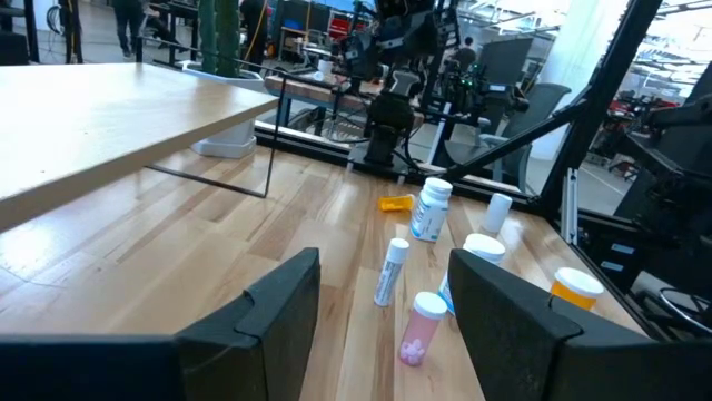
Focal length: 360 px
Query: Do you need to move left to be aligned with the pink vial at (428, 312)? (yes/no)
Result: no
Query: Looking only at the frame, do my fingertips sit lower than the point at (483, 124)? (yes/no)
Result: Yes.
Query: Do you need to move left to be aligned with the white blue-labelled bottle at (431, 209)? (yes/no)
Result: no
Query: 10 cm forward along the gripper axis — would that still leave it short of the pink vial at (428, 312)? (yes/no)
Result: yes
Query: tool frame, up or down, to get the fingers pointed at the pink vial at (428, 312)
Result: Down.
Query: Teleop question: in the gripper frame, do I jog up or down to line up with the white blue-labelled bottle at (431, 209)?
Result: Down.
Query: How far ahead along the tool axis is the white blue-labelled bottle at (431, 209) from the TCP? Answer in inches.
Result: 15.0 in.
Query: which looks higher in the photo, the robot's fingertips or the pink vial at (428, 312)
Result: The robot's fingertips.
